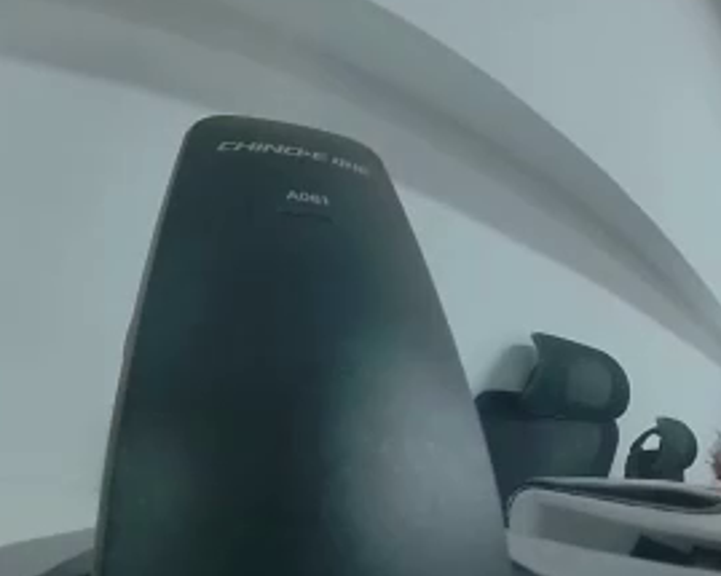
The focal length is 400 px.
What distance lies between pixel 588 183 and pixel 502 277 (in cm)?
27.8

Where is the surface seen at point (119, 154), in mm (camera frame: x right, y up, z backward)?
(-304, 181, -453)

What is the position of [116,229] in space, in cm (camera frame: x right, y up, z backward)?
(-31.0, 8.2, -45.8)

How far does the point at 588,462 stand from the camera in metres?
0.944

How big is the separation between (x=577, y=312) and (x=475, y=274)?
43.7cm

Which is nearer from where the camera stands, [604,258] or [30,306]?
[30,306]

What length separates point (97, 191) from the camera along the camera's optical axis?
1.450 ft

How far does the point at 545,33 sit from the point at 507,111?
0.500 feet

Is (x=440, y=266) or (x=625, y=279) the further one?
(x=625, y=279)

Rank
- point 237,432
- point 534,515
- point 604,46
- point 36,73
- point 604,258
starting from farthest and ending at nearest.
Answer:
point 604,258
point 604,46
point 36,73
point 534,515
point 237,432

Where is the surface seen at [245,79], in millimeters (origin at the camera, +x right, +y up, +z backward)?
(-155, 305, -535)

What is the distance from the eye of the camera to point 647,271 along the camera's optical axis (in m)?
1.306

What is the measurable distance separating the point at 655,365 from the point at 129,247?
1817 mm

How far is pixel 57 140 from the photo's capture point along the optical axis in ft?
1.339

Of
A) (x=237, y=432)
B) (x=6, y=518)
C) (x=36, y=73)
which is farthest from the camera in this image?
(x=36, y=73)

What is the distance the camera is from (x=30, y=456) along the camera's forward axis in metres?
0.401

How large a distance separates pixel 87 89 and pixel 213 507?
1.861 ft

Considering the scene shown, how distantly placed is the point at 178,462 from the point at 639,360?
1.686m

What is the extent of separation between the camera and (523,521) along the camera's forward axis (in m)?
0.154

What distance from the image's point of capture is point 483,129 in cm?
74.8

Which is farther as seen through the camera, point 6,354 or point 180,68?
point 180,68

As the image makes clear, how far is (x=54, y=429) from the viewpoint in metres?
0.421

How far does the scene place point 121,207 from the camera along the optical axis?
0.461 metres
